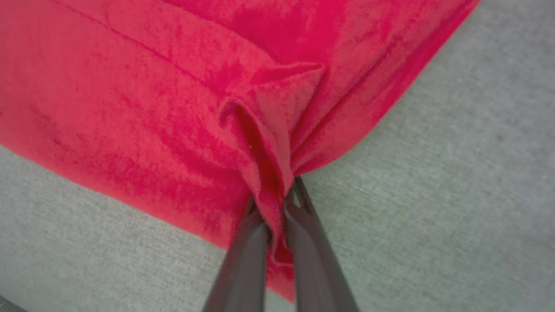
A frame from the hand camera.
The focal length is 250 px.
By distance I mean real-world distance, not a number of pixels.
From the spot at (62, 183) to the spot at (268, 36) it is 10.9 cm.
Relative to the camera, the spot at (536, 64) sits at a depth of 8.3 cm.
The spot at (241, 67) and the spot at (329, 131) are 3.7 cm apart.
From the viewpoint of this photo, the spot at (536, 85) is 8.5 cm away.
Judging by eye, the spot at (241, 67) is 8.3 cm from the camera.
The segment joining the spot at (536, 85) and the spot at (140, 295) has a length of 19.2 cm.
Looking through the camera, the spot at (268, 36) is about 8.3 cm away.
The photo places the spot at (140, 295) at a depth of 12.0 cm.
